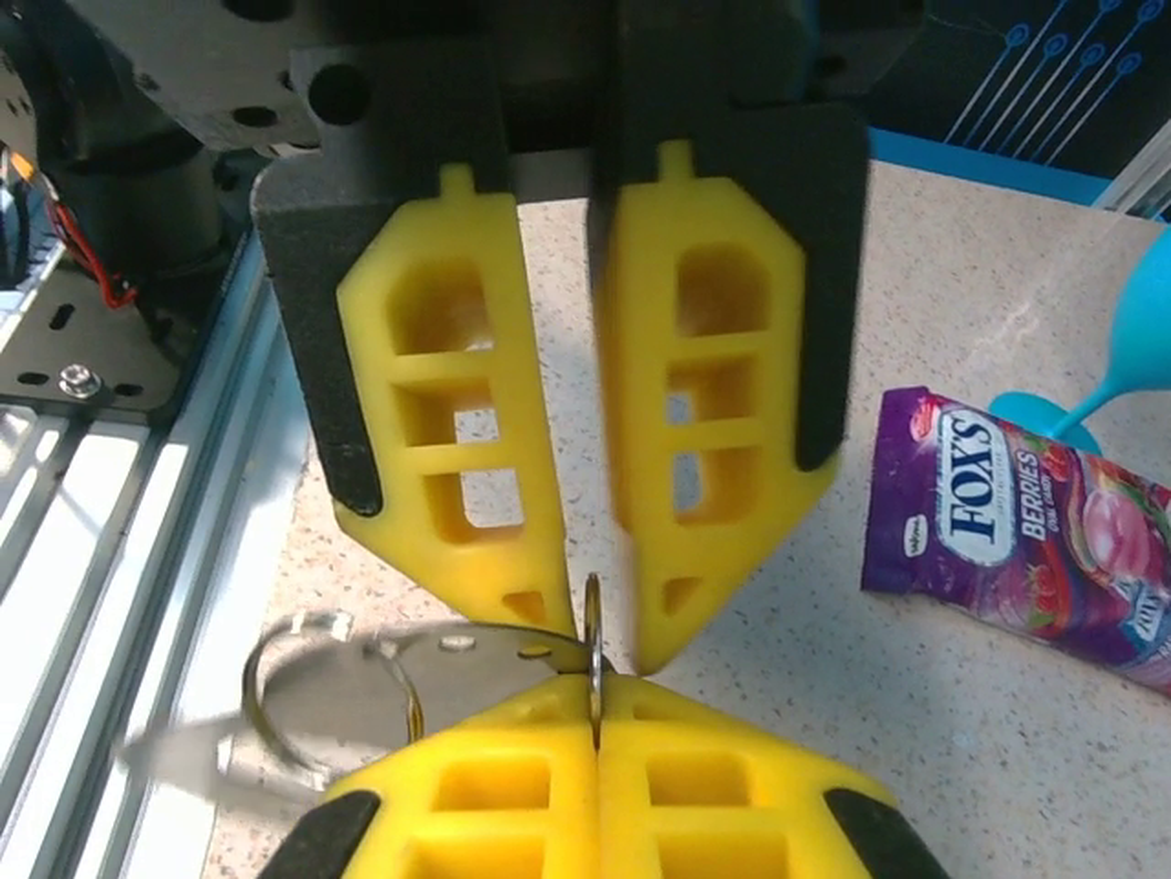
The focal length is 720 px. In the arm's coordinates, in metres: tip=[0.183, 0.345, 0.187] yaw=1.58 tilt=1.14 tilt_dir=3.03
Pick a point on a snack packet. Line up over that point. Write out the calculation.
Snack packet: pixel (1021, 530)
Where the gripper would land: below the picture
Gap right in the picture ≈ 0.241 m
Gap up in the picture ≈ 0.145 m
Picture right, in the arm's axes = (cos(yaw), sin(yaw)) = (cos(1.58), sin(1.58)) = (-0.009, 1.000)
Picture up, in the arm's axes = (-sin(yaw), cos(yaw)) = (-1.000, -0.009)
Move = gap right * picture right + gap up * picture up = 0.241 * (-0.009, 1.000) + 0.145 * (-1.000, -0.009) = (-0.147, 0.240) m
Goal = tip + move = (0.183, 0.345) + (-0.147, 0.240) = (0.036, 0.585) m
Length of the move = sqrt((-0.147)^2 + 0.240^2) = 0.281 m
Lined up already (within 0.02 m)? 0.281 >= 0.02, so no
